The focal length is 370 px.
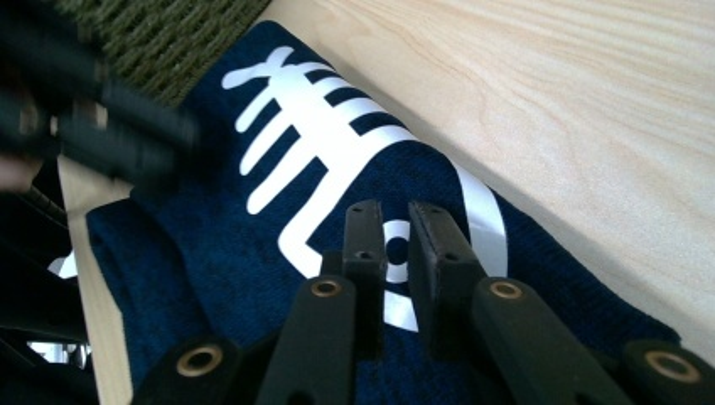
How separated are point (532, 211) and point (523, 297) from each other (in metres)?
0.080

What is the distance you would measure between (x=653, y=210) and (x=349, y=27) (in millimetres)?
186

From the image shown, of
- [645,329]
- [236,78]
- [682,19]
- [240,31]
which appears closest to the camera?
[645,329]

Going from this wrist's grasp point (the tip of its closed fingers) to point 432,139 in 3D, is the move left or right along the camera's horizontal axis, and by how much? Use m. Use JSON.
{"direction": "right", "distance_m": 0.026}

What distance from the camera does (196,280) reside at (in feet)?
0.543

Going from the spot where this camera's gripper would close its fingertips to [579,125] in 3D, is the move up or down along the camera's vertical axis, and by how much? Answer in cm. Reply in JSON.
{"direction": "up", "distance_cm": 3.5}

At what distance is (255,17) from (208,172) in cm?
17.1

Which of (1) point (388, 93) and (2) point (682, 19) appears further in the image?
(1) point (388, 93)

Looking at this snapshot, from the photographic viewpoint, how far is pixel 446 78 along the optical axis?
6.95 inches

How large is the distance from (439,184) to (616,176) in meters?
0.068

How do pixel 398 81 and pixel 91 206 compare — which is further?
pixel 91 206

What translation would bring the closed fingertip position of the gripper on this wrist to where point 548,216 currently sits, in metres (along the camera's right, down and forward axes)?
(0.060, -0.001, 0.018)

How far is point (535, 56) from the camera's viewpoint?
0.158 m

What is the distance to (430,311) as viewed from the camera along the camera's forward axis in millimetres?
76

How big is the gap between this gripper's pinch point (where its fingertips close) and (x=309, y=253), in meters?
0.032

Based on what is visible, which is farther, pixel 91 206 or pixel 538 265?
pixel 91 206

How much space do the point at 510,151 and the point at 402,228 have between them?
0.222 feet

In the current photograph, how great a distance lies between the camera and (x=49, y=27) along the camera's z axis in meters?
0.149

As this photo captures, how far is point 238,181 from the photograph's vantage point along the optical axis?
166 mm

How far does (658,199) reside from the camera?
117 mm

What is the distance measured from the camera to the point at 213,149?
0.592 ft

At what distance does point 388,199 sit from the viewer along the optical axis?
0.113 meters

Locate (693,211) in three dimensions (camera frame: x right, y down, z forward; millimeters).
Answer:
(103, 3, 111)

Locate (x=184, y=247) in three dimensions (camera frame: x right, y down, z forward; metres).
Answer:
(-0.082, 0.021, 0.173)

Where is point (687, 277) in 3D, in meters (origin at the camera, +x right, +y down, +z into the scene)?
(0.096, 0.022, 0.106)

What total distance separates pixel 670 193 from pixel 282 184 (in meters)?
0.133

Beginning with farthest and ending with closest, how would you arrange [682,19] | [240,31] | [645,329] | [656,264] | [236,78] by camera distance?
[240,31]
[236,78]
[682,19]
[656,264]
[645,329]
